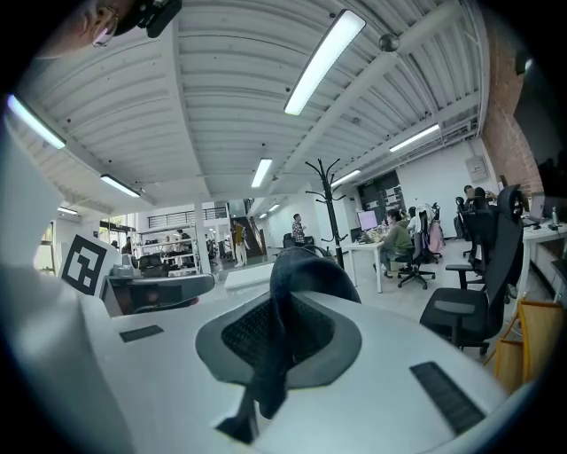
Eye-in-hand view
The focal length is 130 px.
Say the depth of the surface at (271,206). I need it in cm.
503.2cm.
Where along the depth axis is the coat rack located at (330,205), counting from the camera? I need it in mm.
1078mm.
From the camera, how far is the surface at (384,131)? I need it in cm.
216.8cm.
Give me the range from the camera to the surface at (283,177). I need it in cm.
362.1cm.
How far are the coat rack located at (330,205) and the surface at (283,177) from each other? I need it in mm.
2821mm.
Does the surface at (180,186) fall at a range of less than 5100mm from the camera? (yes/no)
Yes.
